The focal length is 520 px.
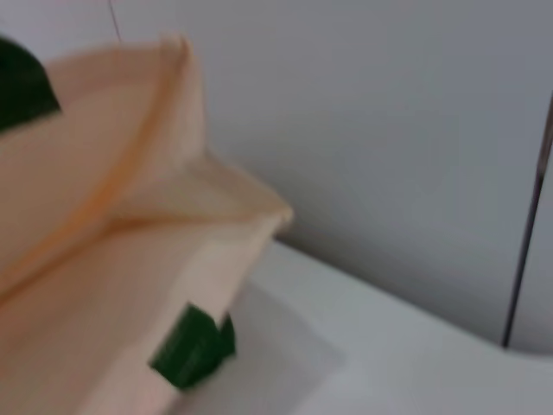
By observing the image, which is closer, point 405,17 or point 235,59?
point 405,17

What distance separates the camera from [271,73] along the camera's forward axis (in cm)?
39.5

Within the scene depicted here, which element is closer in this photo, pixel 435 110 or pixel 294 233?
pixel 435 110

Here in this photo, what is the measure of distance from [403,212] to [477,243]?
54 mm

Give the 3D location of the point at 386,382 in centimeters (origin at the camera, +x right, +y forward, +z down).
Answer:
(6.4, 32.3, 10.7)

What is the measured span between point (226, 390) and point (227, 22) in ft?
0.868

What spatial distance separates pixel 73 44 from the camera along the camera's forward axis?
0.557 m

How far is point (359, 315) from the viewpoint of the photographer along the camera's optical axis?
1.215 ft

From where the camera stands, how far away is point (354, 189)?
0.395m

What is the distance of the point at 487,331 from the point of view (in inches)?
14.63

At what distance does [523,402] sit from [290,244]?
23.4 cm

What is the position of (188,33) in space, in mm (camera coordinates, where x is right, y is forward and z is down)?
(-77, 435, -145)

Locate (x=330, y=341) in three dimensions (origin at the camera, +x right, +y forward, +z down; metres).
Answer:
(0.032, 0.352, 0.089)

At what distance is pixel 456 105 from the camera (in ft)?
1.004

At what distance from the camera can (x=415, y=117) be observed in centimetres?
32.9

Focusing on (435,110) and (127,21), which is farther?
(127,21)

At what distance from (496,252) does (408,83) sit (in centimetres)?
12.1

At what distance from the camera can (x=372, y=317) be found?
36.7 centimetres

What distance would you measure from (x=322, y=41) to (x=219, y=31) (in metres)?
0.101

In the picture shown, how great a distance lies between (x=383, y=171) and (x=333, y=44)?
0.304ft

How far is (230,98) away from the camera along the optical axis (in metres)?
0.441
